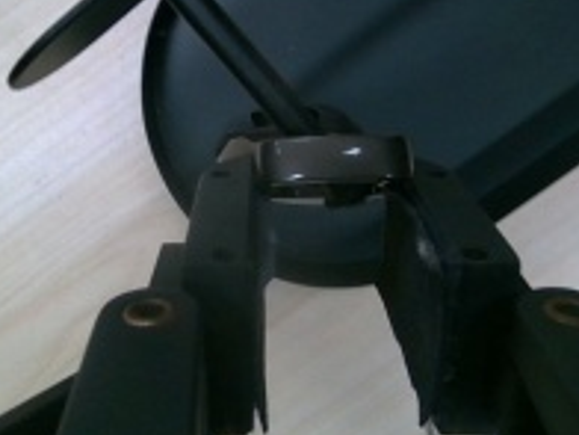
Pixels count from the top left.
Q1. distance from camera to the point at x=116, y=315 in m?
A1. about 0.071 meters

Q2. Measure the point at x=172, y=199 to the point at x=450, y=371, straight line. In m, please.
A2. about 0.203 meters

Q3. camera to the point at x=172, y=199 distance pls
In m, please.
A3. about 0.271 meters

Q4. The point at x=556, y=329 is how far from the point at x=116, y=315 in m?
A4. about 0.048 meters

